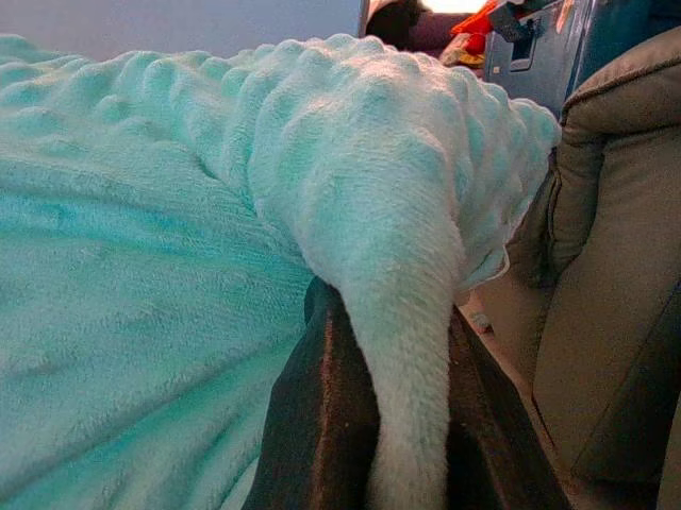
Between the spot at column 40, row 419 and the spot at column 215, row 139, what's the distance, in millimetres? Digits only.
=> 74
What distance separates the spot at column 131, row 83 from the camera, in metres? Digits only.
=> 0.140
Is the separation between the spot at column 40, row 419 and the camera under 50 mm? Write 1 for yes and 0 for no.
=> 0
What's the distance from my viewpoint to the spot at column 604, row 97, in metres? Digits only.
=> 0.465
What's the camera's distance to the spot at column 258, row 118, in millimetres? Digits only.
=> 104
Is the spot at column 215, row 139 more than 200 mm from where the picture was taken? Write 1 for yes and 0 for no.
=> 0
